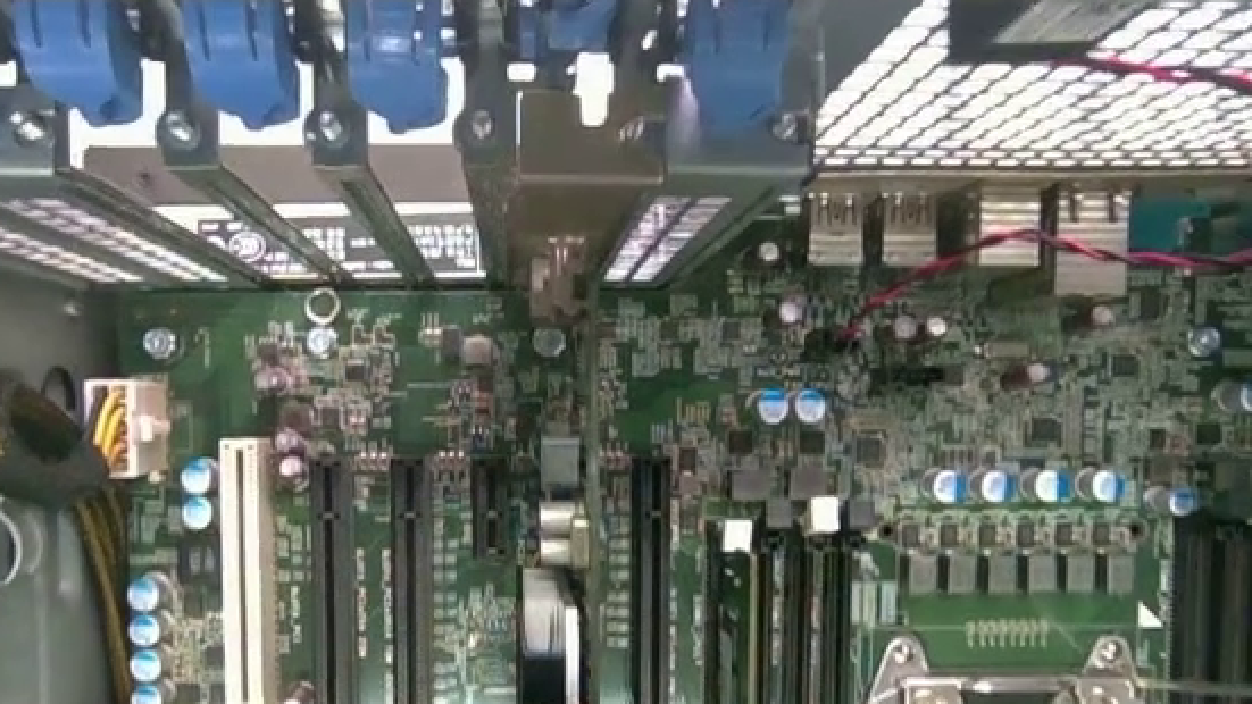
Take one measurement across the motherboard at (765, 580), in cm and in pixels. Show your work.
Physical size ≈ 27.2 cm
Edge pixels: (133, 540), (1172, 606)
Apparent size = √((1172 - 133)² + (606 - 540)²) = 1041 px
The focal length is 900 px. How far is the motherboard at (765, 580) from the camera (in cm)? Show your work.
Depth = focal length · physical size / apparent size = 900 · 27.2 / 1041 = 23.5 cm
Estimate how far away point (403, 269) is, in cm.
20.9
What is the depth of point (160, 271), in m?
0.201
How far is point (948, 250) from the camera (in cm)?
21.4
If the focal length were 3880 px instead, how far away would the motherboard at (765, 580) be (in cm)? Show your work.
Depth = focal length · physical size / apparent size = 3880 · 27.2 / 1041 = 101.4 cm
